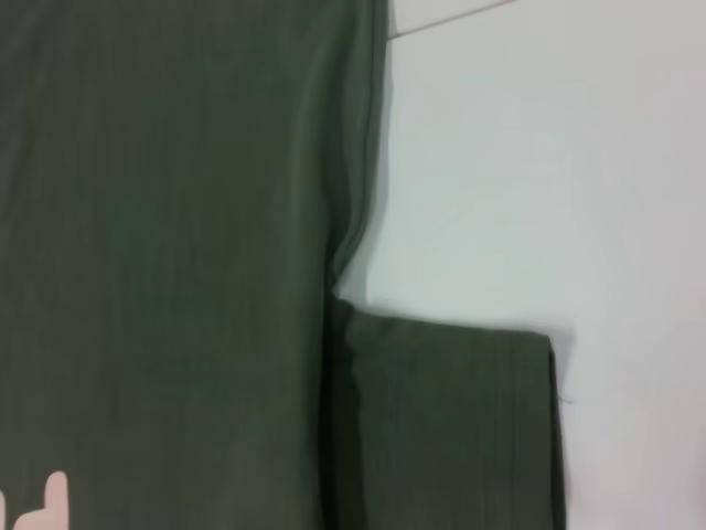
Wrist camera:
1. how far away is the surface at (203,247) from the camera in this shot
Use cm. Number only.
32.1
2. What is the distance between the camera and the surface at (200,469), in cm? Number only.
27.0
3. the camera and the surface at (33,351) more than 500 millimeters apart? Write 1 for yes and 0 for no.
0
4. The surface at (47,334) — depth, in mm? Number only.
340
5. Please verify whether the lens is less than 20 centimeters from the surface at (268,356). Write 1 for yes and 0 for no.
0
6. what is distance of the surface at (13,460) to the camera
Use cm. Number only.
31.9
